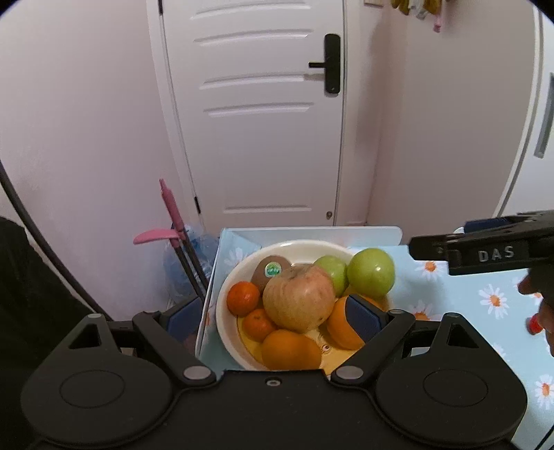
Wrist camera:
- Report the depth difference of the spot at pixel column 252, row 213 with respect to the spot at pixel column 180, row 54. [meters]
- 0.583 metres
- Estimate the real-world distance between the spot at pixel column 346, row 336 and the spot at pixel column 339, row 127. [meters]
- 1.077 metres
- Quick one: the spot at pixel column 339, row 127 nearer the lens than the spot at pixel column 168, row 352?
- Nope
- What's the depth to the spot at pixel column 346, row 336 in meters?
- 0.239 metres
